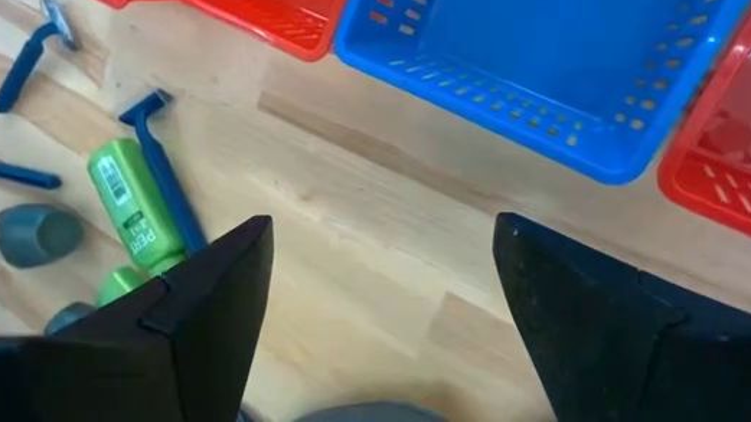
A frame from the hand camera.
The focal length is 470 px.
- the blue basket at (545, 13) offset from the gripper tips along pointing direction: 108 mm
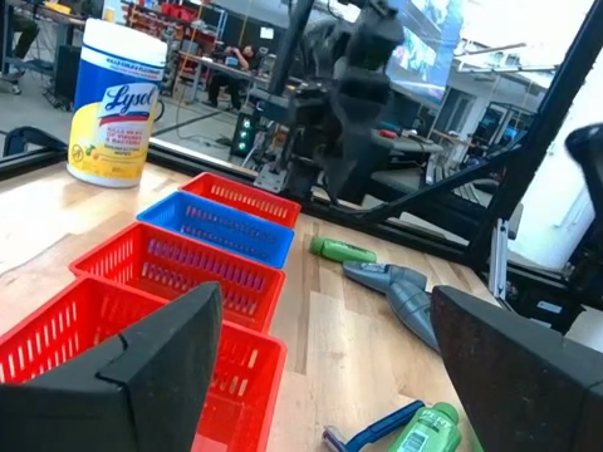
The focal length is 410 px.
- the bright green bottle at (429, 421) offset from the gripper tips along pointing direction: 117 mm
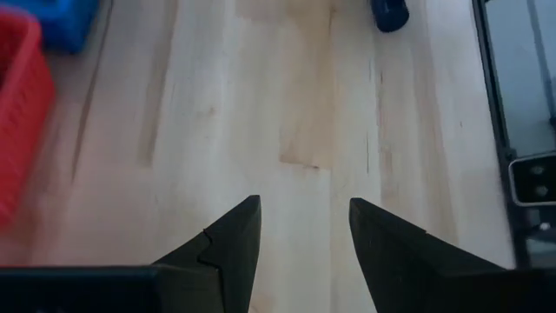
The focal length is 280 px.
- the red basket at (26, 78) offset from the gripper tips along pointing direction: 42 mm
